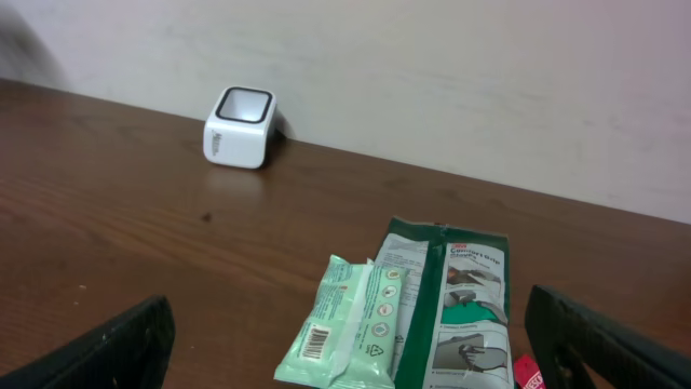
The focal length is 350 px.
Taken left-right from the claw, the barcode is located 0.019 m left.
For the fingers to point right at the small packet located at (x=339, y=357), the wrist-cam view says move down.
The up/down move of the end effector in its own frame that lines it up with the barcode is 0.137 m down.
